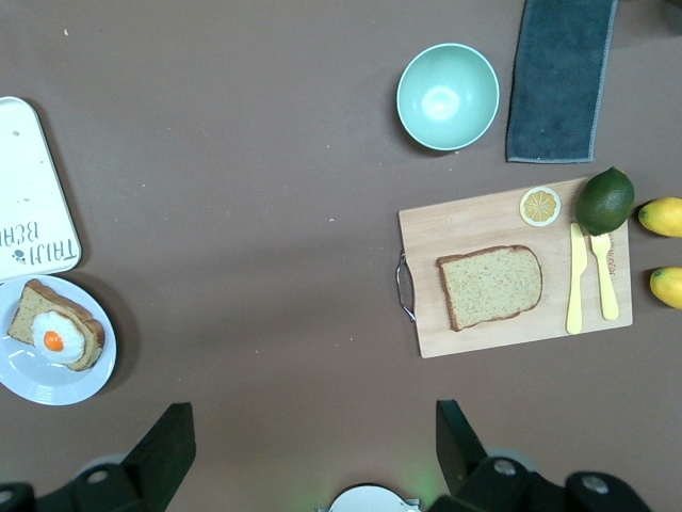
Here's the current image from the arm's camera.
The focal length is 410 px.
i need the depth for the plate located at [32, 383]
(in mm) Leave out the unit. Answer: 670
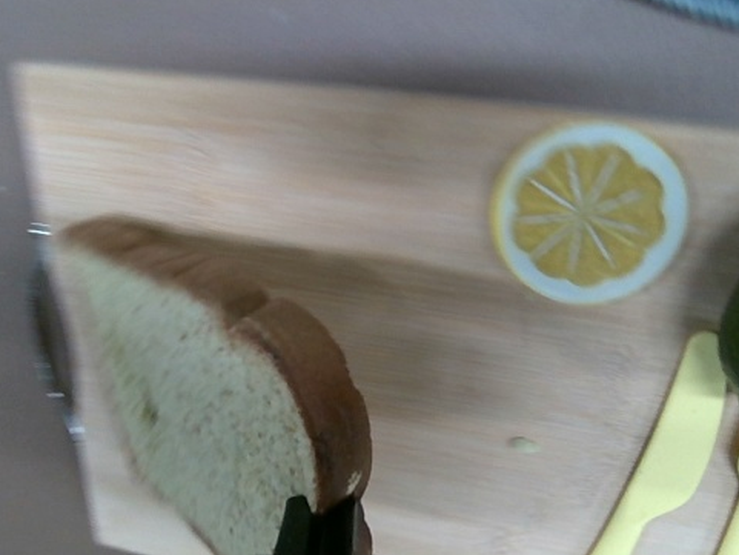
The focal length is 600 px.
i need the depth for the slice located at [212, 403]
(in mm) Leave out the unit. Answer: 174
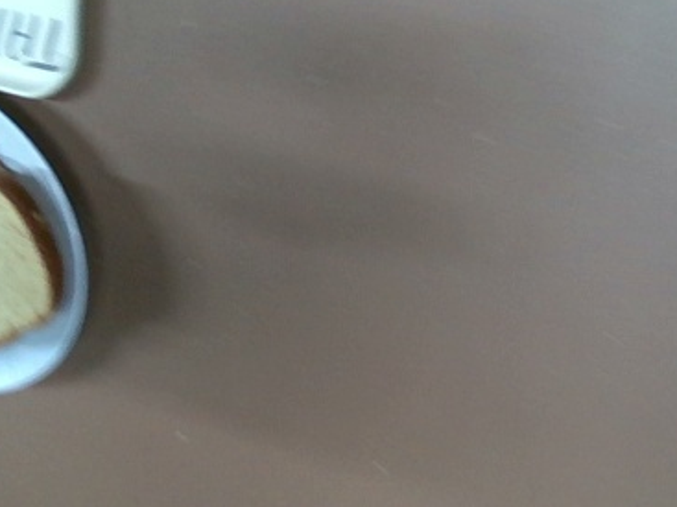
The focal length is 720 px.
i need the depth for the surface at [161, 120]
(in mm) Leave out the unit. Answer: 432
